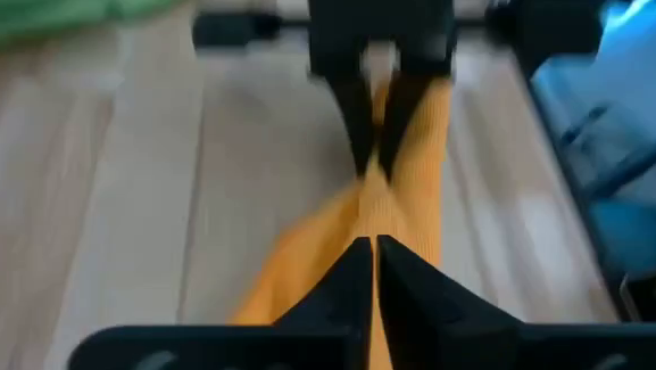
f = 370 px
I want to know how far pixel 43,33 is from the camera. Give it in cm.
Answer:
20.4 cm
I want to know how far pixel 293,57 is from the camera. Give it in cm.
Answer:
25.8 cm
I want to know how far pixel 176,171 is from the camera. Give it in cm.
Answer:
19.1 cm
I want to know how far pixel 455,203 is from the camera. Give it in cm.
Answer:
24.3 cm
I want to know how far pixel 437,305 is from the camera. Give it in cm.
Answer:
6.4 cm
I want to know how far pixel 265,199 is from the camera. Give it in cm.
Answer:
19.9 cm
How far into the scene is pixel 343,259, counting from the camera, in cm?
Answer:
8.7 cm
